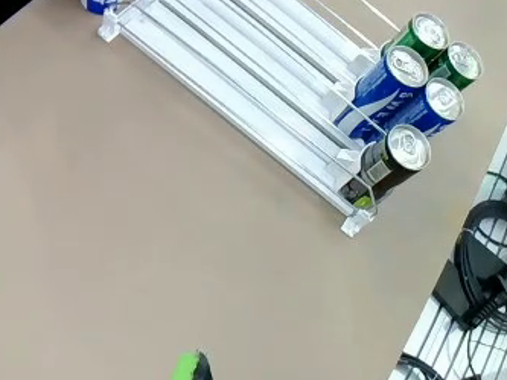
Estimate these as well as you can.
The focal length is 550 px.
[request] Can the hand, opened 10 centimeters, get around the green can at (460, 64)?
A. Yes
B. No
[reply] A
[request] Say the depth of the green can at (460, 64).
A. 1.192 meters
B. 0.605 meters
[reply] B
